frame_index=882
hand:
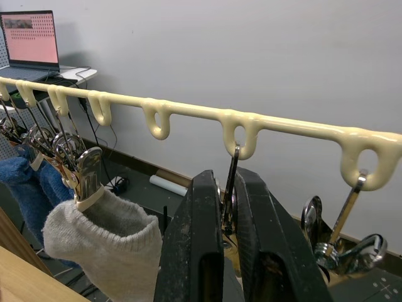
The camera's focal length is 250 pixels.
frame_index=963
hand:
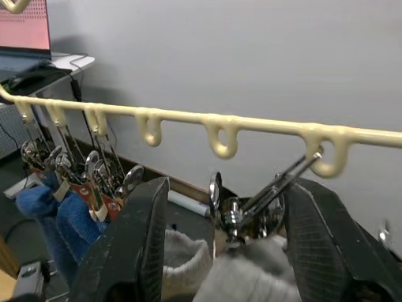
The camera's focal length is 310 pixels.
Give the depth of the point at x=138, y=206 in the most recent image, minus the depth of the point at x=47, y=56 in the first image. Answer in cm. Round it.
-92 centimetres.
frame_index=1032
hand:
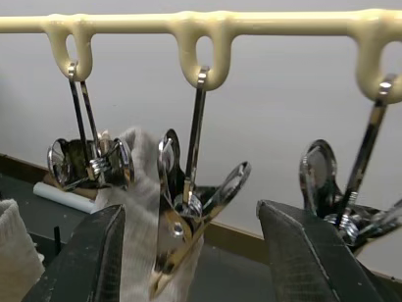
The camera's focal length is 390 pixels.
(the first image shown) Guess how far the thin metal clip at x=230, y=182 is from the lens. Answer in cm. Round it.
10 centimetres.
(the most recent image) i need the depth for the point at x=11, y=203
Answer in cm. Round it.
20 centimetres.
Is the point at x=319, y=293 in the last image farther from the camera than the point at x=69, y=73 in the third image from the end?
No.
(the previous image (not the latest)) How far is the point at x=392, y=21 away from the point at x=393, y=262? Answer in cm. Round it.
73 centimetres.
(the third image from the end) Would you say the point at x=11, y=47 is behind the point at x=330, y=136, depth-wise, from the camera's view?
Yes.
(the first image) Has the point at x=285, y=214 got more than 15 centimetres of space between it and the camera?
No.
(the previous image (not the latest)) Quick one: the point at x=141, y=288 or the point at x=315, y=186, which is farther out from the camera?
The point at x=315, y=186.
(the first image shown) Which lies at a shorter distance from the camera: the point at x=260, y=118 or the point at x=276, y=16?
The point at x=260, y=118.
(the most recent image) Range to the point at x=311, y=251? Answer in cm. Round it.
7 centimetres.
